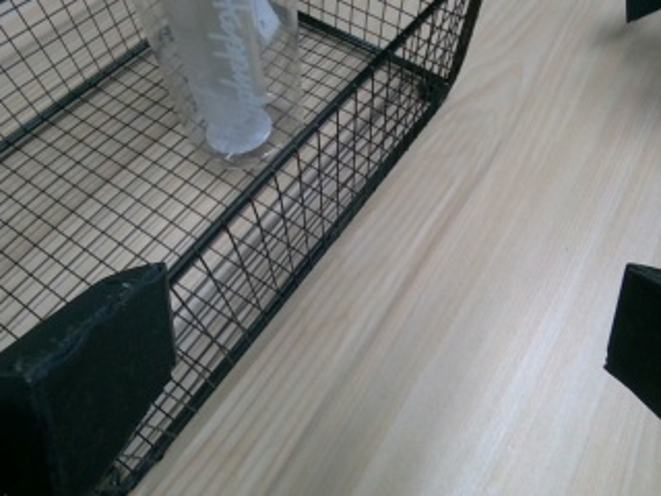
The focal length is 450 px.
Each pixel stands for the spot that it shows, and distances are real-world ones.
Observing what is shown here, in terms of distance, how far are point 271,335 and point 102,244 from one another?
0.113 m

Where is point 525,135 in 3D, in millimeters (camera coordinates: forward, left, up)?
(304, -135, 78)

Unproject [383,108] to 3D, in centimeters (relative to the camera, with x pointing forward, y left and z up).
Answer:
(31.3, -3.7, 9.8)

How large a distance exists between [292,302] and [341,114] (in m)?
0.140

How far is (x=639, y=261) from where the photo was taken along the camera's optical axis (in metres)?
0.257

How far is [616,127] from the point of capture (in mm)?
307

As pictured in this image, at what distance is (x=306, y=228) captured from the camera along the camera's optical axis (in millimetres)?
264

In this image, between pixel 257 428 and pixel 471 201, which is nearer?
pixel 257 428

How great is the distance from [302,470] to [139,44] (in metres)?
0.309

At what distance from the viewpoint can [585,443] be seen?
0.211 meters

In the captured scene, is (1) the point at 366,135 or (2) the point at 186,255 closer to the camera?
(2) the point at 186,255

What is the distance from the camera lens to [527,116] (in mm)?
312

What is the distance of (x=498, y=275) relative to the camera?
0.833 feet

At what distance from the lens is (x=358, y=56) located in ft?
1.102

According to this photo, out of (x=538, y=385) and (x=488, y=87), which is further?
(x=488, y=87)

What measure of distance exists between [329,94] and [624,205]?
209mm

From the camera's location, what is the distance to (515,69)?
335 mm
